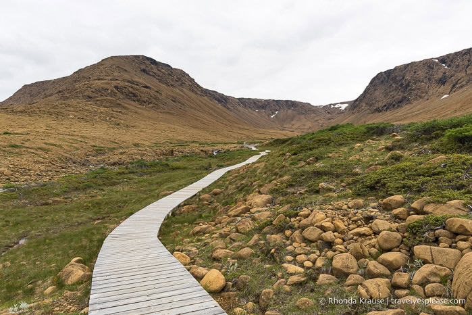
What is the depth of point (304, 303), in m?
4.555
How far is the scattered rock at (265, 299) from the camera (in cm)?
501.2
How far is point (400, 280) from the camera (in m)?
4.363
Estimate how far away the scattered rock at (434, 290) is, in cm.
402.3
